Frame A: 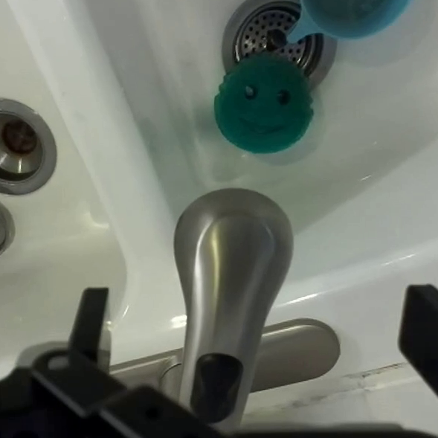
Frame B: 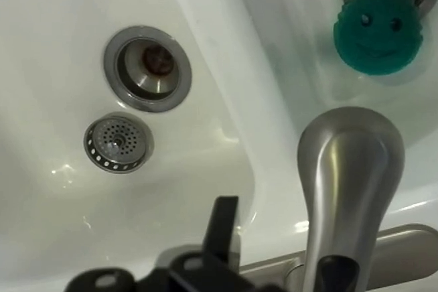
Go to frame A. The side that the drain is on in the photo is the left.
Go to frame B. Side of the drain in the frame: left.
